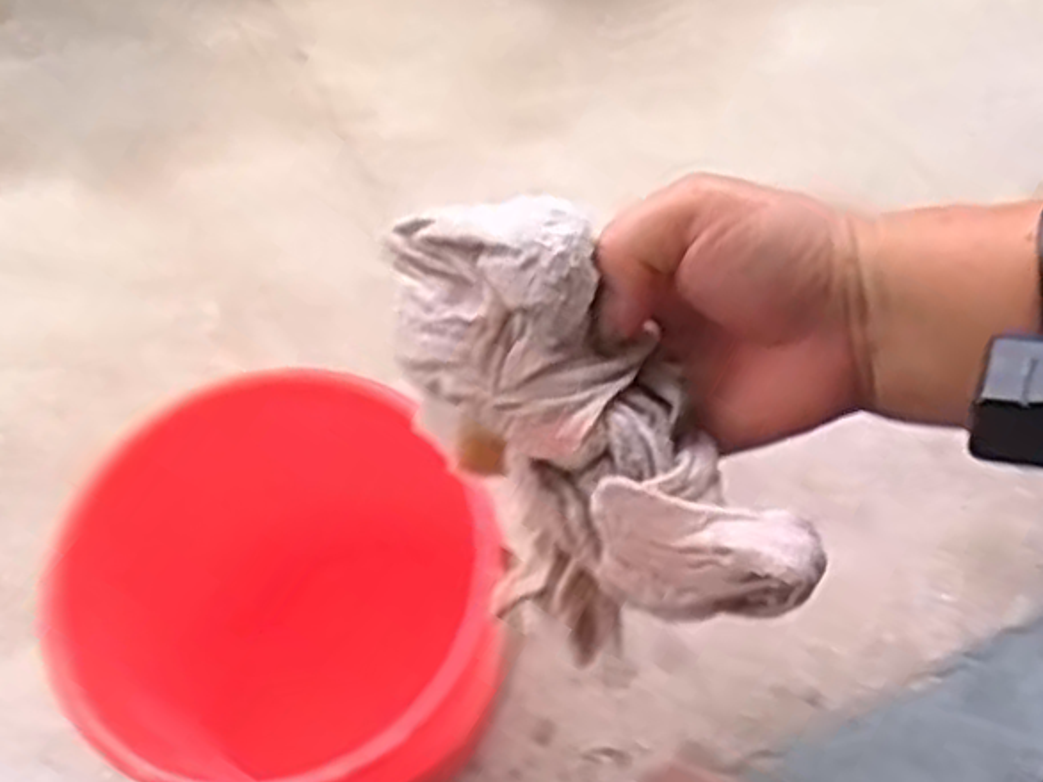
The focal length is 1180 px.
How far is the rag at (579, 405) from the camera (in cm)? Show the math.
Edge pixels: (510, 197), (677, 620)
Real size ~ 13.6 cm
Size in pixels = sqrt((677 - 510)**2 + (620 - 197)**2) = 455 px
Depth = focal length * real size / size in pixels = 1180 * 13.6 / 455 = 35.3 cm
